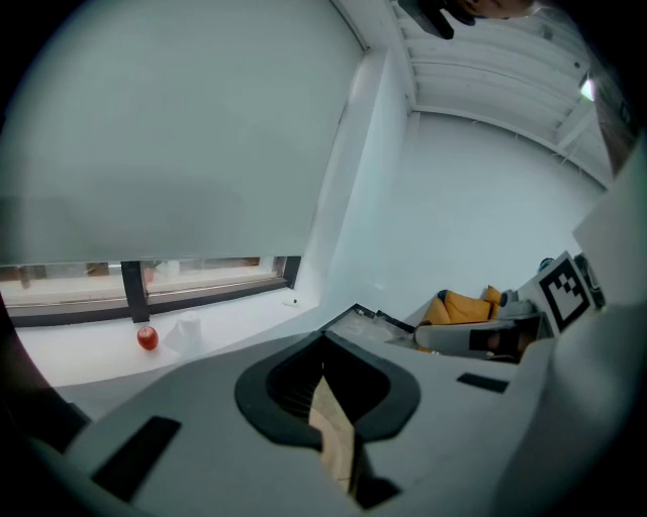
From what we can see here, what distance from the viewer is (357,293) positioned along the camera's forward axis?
1.663 m

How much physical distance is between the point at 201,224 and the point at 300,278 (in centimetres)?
70.4

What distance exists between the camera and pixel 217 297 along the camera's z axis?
692 mm

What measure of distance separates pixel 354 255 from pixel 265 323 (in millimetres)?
795

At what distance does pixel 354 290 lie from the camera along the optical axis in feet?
4.988

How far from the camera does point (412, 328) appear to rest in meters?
1.522

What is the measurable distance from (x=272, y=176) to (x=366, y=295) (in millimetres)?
1624

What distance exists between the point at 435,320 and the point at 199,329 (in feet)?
4.950

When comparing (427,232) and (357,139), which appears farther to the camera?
(427,232)

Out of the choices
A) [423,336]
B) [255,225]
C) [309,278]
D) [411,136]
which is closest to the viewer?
[423,336]

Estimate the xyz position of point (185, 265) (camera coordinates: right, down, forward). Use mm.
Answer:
(-754, 37, 668)

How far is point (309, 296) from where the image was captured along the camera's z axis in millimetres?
1020

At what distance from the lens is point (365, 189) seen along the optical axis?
3.127ft

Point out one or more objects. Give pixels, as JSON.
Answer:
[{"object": "red apple", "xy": [148, 336]}]

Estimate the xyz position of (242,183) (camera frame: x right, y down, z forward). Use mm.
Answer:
(-320, -296, 524)

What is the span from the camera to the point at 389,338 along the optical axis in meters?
1.379

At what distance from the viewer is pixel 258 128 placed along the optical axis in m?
0.472

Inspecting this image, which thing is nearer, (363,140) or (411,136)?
(363,140)
